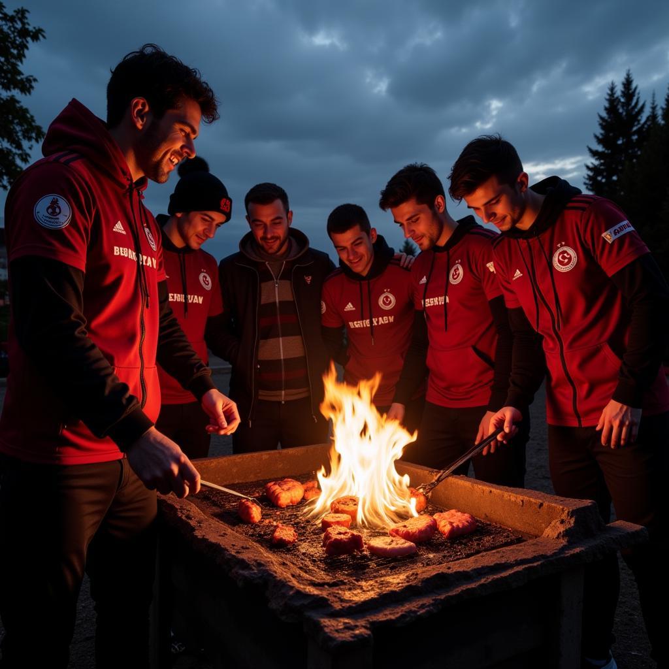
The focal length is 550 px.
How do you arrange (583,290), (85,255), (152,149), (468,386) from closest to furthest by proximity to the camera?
(85,255)
(152,149)
(583,290)
(468,386)

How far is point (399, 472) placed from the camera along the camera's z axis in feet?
10.0

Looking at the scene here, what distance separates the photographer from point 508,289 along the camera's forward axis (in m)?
3.08

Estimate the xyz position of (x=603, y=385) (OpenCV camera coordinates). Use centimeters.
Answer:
(126, 24, 257)

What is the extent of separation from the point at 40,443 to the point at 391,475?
1686 millimetres

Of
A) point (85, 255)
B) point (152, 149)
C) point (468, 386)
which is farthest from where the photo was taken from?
point (468, 386)

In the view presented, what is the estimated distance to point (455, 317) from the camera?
3.68m

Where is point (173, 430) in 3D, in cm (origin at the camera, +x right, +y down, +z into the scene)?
(-112, 67, 382)

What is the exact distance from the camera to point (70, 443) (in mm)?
1764

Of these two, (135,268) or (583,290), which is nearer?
(135,268)

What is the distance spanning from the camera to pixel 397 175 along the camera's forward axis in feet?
12.8

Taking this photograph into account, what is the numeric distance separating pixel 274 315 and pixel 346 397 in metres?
1.16

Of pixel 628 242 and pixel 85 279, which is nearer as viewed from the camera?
pixel 85 279

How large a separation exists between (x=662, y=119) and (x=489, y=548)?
3774cm

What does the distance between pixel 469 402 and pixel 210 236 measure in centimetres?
222

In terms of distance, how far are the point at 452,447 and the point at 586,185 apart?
36890mm

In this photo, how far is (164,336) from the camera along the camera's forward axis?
8.75 feet

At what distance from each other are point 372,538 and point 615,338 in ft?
4.74

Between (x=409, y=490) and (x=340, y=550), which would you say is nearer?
(x=340, y=550)

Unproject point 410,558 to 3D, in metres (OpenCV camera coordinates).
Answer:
(0.29, 0.85, 2.08)

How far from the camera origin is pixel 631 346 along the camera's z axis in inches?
94.1

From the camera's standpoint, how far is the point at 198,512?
7.37 feet

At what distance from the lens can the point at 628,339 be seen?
242cm
